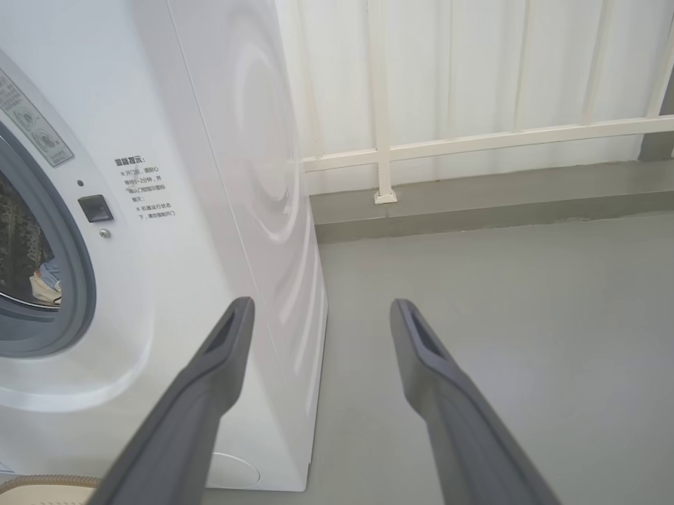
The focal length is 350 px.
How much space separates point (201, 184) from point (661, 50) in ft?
4.436

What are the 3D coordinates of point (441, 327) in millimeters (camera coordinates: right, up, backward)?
(223, -163, -748)

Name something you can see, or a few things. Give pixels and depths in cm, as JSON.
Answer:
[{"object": "white railing", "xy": [493, 140], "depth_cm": 112.1}]

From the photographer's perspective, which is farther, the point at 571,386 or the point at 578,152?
the point at 578,152

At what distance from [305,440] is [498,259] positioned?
70.4cm

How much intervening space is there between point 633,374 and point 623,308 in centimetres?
19.1

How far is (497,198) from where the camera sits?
3.645 ft

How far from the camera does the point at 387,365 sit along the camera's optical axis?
2.208ft

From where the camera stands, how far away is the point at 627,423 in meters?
0.517

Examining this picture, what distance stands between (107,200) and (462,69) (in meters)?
1.083

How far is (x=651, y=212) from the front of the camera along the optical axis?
1041 mm

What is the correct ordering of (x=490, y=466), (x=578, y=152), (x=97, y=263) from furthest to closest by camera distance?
(x=578, y=152)
(x=97, y=263)
(x=490, y=466)

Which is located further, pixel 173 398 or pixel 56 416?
pixel 56 416

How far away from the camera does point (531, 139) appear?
3.658 feet

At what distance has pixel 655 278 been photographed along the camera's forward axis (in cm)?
79.7

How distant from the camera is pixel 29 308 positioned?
43.2 centimetres

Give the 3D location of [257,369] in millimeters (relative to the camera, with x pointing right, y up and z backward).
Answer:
(-80, -115, -327)

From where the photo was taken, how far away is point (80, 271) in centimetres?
29.8
